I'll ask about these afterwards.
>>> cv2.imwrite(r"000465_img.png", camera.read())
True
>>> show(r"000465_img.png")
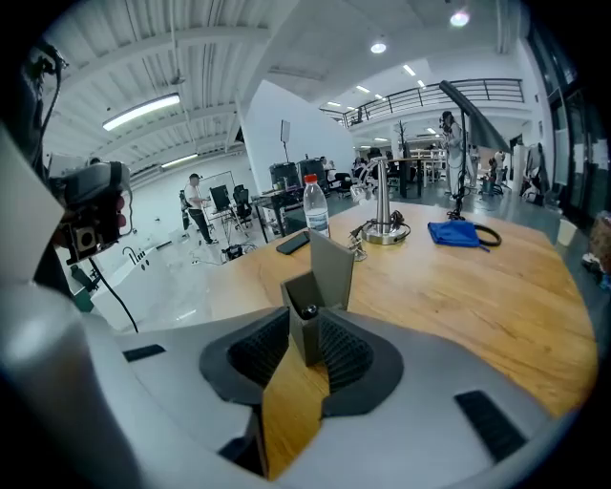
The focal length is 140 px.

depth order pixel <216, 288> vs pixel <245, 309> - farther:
pixel <216, 288>
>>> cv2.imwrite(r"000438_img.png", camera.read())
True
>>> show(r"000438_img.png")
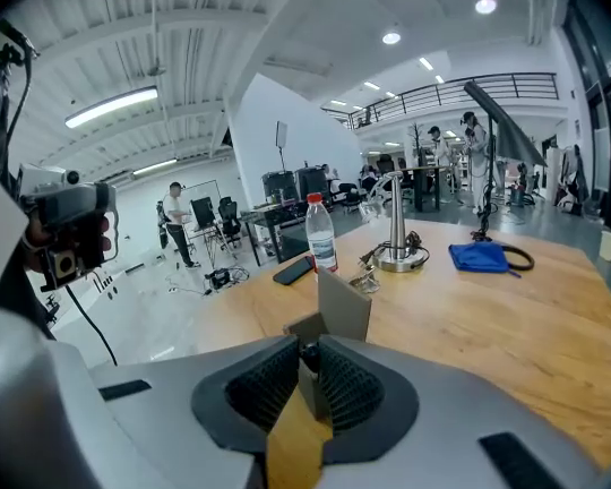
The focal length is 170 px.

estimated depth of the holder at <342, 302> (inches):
6.2
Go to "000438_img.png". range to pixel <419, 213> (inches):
100.9
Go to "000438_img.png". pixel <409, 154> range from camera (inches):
159.8
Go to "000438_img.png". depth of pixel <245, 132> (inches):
107.1
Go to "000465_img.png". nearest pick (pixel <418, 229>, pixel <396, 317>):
pixel <396, 317>
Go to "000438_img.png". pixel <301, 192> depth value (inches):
135.4
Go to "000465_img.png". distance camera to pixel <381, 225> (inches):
17.5
